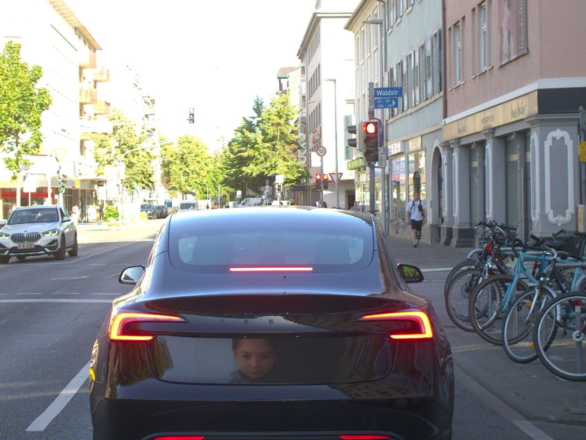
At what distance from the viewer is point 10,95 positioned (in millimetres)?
44129

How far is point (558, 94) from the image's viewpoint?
2723 cm

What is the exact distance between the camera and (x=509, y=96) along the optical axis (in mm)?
31862

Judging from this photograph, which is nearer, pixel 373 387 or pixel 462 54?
pixel 373 387

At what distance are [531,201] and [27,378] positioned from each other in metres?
21.2

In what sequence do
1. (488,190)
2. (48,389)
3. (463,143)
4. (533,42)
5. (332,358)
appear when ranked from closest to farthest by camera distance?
(332,358), (48,389), (533,42), (488,190), (463,143)

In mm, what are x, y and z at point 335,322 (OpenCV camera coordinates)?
(193, 464, 5755)

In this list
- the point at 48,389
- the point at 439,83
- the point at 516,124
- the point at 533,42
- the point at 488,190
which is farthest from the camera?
the point at 439,83

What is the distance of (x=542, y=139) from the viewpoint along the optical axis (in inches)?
1094

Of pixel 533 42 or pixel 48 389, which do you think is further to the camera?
pixel 533 42

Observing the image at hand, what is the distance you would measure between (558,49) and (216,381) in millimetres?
22918

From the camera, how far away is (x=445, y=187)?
4310cm

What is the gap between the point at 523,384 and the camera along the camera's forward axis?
10229 millimetres

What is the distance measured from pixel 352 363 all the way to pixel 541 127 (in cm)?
2343

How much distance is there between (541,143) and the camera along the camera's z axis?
2773 centimetres

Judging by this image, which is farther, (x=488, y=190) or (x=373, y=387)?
(x=488, y=190)

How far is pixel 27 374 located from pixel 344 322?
19.1 feet

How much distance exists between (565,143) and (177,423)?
74.0 ft

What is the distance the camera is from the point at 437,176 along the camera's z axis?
144 ft

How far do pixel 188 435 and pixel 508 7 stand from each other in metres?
27.4

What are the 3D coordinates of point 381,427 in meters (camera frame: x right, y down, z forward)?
(0.40, 0.93, 5.70)

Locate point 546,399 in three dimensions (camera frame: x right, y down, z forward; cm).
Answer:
(191, 134, 949)

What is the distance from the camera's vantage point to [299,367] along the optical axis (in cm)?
577
